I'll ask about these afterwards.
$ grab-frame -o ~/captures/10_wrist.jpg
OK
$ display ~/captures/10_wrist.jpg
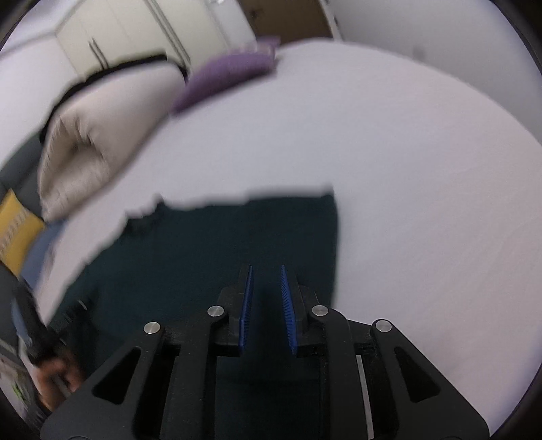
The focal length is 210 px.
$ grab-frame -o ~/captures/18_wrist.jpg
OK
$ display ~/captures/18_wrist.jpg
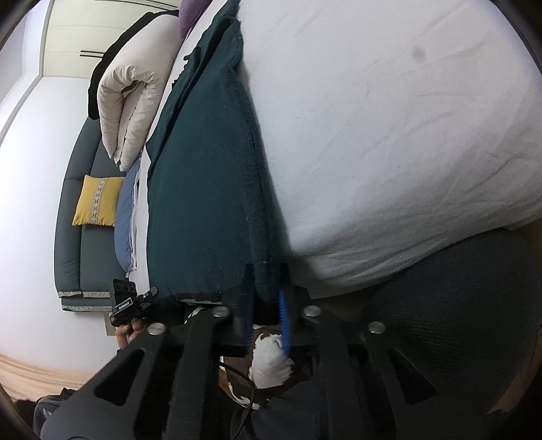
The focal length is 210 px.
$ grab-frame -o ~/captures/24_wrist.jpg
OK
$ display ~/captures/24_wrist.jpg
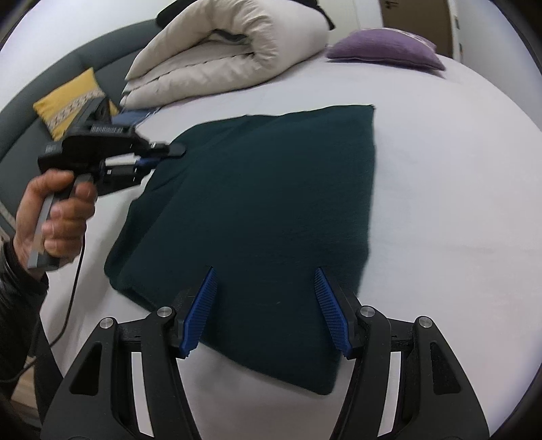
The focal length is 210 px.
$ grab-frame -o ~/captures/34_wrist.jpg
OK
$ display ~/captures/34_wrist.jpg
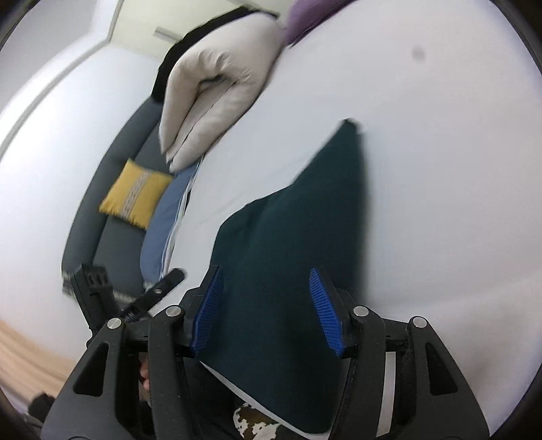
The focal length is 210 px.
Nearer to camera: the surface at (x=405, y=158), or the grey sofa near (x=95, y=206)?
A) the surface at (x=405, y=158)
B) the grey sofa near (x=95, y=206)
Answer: A
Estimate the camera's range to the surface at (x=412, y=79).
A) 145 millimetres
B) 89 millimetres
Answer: A
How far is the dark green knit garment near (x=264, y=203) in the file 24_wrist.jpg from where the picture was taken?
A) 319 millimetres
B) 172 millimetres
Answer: B
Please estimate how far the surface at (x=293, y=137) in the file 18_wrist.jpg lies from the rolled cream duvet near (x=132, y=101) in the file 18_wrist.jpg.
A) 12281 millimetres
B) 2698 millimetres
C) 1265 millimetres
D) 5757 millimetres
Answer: C
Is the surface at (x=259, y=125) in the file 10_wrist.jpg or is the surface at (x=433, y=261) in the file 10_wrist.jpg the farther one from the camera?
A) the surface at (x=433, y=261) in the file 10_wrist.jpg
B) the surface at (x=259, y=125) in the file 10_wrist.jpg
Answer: B
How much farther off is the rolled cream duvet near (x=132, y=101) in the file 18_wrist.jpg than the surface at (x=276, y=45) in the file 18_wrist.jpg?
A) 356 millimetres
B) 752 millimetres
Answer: B
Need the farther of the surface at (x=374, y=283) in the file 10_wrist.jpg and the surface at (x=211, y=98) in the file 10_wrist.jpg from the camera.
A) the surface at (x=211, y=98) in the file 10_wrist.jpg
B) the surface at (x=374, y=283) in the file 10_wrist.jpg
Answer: A
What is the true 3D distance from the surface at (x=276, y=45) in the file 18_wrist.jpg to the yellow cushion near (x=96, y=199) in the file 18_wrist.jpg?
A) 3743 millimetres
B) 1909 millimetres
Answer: B
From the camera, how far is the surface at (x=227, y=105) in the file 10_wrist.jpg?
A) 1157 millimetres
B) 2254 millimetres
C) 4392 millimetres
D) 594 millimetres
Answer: D
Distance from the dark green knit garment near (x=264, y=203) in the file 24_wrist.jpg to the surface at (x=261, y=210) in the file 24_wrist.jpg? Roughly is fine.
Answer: 7 millimetres
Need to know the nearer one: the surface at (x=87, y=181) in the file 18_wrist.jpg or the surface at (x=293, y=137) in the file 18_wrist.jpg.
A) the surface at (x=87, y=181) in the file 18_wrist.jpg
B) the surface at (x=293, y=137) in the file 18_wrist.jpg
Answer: B
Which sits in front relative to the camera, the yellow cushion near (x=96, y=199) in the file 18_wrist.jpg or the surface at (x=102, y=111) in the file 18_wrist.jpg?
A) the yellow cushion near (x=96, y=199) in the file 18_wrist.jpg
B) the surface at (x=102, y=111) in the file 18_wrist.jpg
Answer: B
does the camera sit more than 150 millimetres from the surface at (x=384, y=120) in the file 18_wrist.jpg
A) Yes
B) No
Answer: B
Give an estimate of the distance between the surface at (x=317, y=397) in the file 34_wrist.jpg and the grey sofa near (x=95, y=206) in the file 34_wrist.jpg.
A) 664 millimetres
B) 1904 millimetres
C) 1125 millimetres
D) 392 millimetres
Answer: B
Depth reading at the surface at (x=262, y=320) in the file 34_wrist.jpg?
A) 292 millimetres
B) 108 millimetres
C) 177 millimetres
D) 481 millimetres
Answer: C
